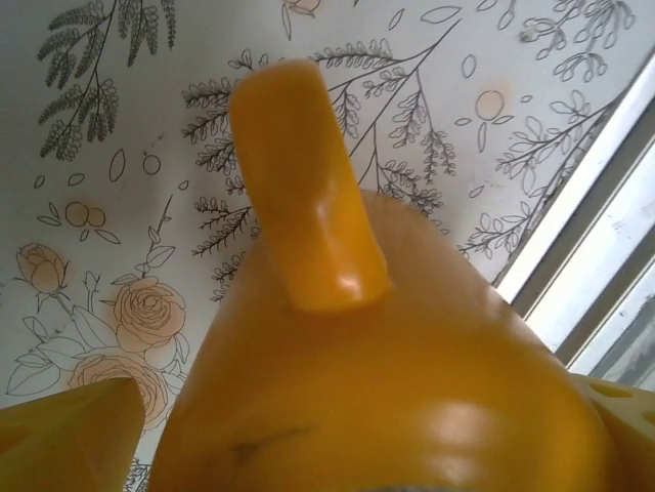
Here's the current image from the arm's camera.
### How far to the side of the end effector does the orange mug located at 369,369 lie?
3 millimetres right.

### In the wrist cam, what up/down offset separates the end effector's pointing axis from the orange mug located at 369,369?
36 millimetres up.

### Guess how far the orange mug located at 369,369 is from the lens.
50 millimetres.

